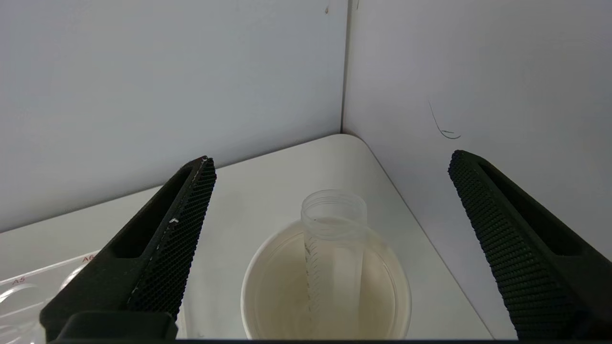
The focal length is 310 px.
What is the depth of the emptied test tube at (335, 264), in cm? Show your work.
Real size: about 2.9 cm
Edges: (306, 264), (361, 264)
Apparent size = 361 - 306 = 55 px
Depth = focal length * real size / apparent size = 310 * 2.9 / 55 = 16.3 cm
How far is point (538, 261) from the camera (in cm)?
7.5
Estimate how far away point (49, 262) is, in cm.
24.8
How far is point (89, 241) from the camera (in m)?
0.26
